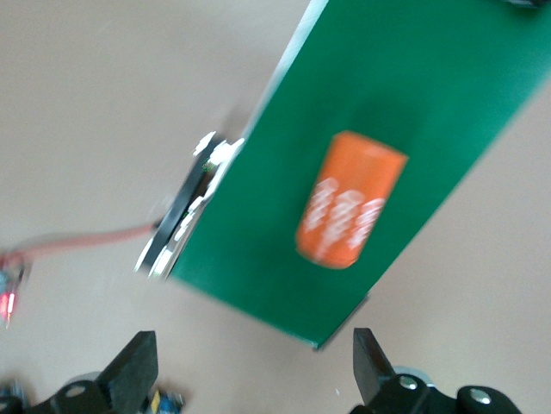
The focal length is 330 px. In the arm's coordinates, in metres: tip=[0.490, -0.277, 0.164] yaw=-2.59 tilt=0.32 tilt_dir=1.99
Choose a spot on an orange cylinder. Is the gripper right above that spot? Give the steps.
Orange cylinder: at (362, 168)
Where the gripper would land: (270, 238)
Offset right in the image ≈ 0.058 m
Offset up in the image ≈ 0.067 m
Image right, in the arm's axes = (cos(yaw), sin(yaw)) = (cos(-2.59), sin(-2.59)) = (-0.852, -0.524)
Image up, in the arm's axes = (-sin(yaw), cos(yaw)) = (0.524, -0.852)
Move = offset right × image right + offset up × image up = 0.058 × (-0.852, -0.524) + 0.067 × (0.524, -0.852) = (-0.014, -0.087) m
Goal = tip + move = (0.490, -0.277) + (-0.014, -0.087) = (0.476, -0.364) m
Distance to move = √((-0.014)² + (-0.087)²) = 0.088 m
Lined up (within 0.02 m)? 0.088 ≥ 0.02, so no
